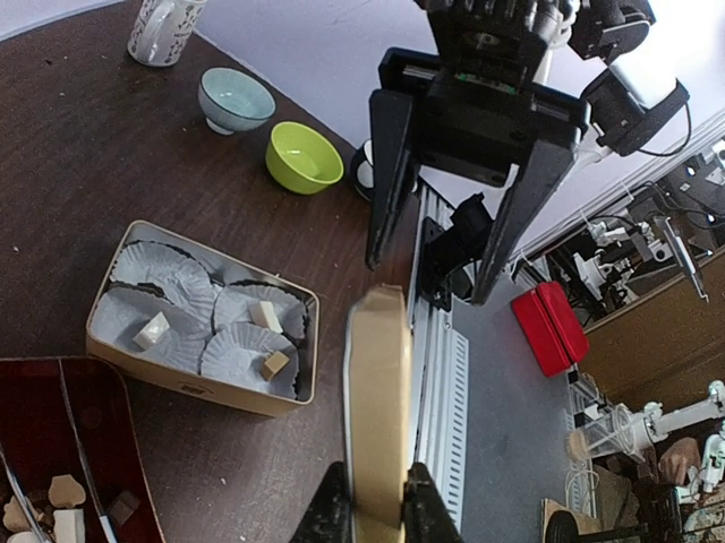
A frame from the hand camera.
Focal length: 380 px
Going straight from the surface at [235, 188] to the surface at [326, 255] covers 14.4 centimeters.
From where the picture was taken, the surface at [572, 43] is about 19.3 centimeters away.
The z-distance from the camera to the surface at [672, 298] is 237.8 centimeters.
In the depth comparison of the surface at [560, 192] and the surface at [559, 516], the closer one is the surface at [559, 516].
